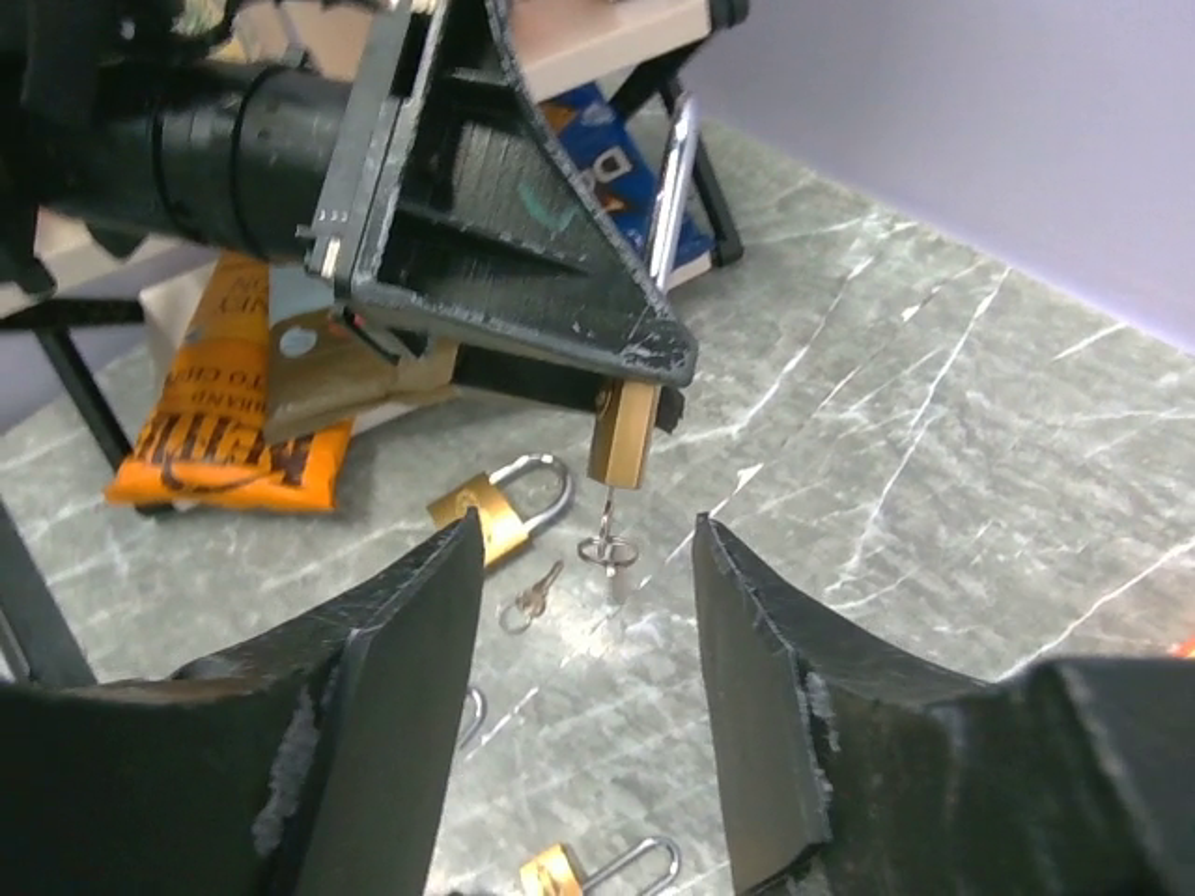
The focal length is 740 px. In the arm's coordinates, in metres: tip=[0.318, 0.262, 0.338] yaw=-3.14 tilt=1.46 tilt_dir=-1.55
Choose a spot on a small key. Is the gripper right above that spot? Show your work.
Small key: pixel (516, 616)
Spot straight below the gripper: (682, 787)
Error right in the image ~ -0.106 m
Error up in the image ~ 0.104 m
Image right, in the arm's axes = (cos(yaw), sin(yaw)) = (cos(-3.14), sin(-3.14)) = (-1.000, -0.002)
Image up, in the arm's axes = (-sin(yaw), cos(yaw)) = (0.002, -1.000)
Move = error right * image right + error up * image up = -0.106 * (-1.000, -0.002) + 0.104 * (0.002, -1.000) = (0.106, -0.104) m
Target = tip + move = (0.318, 0.262) + (0.106, -0.104) = (0.424, 0.158) m
Length of the move = sqrt(0.106**2 + (-0.104)**2) = 0.148 m
Lined up (within 0.02 m)? 0.148 >= 0.02, so no
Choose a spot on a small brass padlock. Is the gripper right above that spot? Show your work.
Small brass padlock: pixel (505, 531)
Spot straight below the gripper: (682, 787)
Error right in the image ~ -0.114 m
Error up in the image ~ 0.160 m
Image right, in the arm's axes = (cos(yaw), sin(yaw)) = (cos(-3.14), sin(-3.14)) = (-1.000, -0.002)
Image up, in the arm's axes = (-sin(yaw), cos(yaw)) = (0.002, -1.000)
Move = error right * image right + error up * image up = -0.114 * (-1.000, -0.002) + 0.160 * (0.002, -1.000) = (0.114, -0.160) m
Target = tip + move = (0.318, 0.262) + (0.114, -0.160) = (0.432, 0.102) m
Length of the move = sqrt(0.114**2 + (-0.160)**2) = 0.196 m
Lined up (within 0.02 m)? 0.196 >= 0.02, so no
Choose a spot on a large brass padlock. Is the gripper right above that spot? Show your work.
Large brass padlock: pixel (553, 859)
Spot straight below the gripper: (682, 787)
Error right in the image ~ -0.072 m
Error up in the image ~ -0.037 m
Image right, in the arm's axes = (cos(yaw), sin(yaw)) = (cos(-3.14), sin(-3.14)) = (-1.000, -0.002)
Image up, in the arm's axes = (-sin(yaw), cos(yaw)) = (0.002, -1.000)
Move = error right * image right + error up * image up = -0.072 * (-1.000, -0.002) + (-0.037) * (0.002, -1.000) = (0.072, 0.037) m
Target = tip + move = (0.318, 0.262) + (0.072, 0.037) = (0.390, 0.299) m
Length of the move = sqrt(0.072**2 + 0.037**2) = 0.081 m
Lined up (within 0.02 m)? 0.081 >= 0.02, so no
